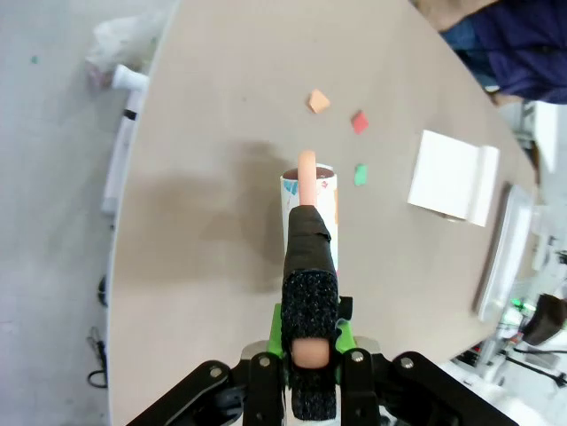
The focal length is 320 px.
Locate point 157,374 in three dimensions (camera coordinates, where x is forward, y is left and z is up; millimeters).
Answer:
(249, 113, -140)

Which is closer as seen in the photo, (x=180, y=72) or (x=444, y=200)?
(x=180, y=72)

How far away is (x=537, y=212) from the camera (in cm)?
170.7

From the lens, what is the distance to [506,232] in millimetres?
739

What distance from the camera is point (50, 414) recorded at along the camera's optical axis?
898 millimetres

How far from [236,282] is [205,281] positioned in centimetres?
2.9

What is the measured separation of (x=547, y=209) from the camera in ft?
5.62

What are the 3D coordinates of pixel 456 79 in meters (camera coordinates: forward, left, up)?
(0.437, -0.280, 0.224)

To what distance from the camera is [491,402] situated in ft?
2.45

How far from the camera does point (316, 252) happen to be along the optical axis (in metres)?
0.12

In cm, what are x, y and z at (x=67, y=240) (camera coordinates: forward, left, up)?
(89.7, 71.4, -7.4)

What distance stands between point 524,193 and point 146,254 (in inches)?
38.07

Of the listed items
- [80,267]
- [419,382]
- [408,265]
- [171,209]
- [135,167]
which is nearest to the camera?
[419,382]

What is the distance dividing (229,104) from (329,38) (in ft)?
0.43

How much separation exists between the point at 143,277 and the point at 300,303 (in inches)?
6.63

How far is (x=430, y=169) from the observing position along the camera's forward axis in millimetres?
395

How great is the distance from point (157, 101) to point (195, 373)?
0.19 metres

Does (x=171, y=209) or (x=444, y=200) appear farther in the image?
(x=444, y=200)

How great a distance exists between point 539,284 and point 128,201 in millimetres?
3811

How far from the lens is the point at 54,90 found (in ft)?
2.54

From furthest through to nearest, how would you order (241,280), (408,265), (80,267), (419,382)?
(80,267) → (408,265) → (241,280) → (419,382)

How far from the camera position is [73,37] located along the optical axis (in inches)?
29.94

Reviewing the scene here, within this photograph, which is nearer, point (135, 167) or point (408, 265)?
point (135, 167)
